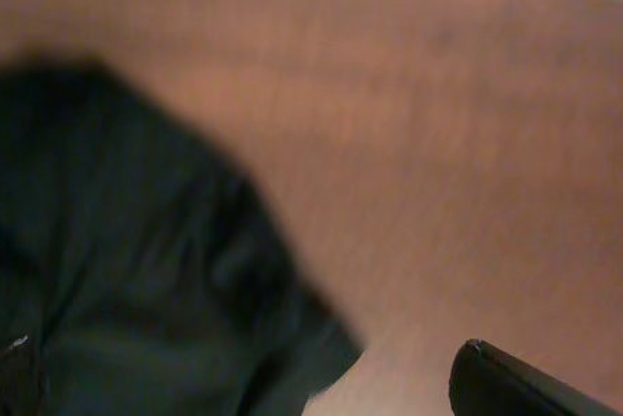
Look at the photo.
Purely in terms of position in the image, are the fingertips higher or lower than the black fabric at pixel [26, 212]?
lower
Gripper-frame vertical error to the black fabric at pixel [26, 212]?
down 4.1 cm
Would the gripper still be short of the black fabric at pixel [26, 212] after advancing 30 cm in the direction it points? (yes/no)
no
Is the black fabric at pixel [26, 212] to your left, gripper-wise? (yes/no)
yes
